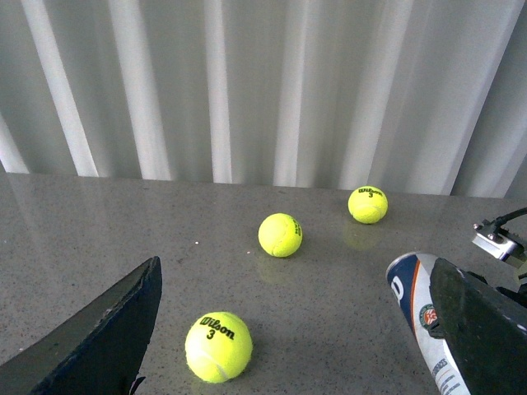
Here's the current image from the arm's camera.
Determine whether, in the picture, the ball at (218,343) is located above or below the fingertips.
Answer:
below
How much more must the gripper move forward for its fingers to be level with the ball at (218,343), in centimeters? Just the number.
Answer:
12.6
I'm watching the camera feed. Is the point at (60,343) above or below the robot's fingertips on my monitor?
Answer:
below
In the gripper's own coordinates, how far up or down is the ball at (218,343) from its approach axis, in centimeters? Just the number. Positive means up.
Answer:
-20.4
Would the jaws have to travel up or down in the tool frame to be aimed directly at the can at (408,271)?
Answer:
down
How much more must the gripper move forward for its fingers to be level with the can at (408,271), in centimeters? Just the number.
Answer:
19.3
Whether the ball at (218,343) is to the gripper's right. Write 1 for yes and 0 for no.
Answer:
0
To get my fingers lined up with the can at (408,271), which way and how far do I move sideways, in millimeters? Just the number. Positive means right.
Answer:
+150
